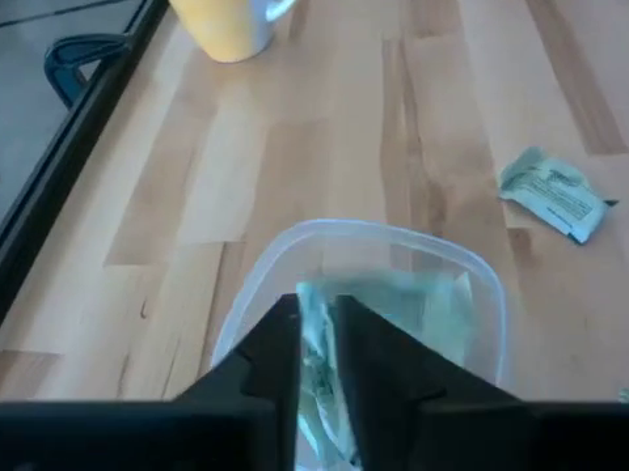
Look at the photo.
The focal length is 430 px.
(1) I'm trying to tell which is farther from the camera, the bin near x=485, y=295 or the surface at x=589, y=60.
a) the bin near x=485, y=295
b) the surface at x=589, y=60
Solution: b
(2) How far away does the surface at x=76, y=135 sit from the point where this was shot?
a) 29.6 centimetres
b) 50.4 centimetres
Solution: a
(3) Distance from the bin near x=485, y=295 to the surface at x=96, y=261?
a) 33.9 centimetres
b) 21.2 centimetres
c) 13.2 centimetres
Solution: b
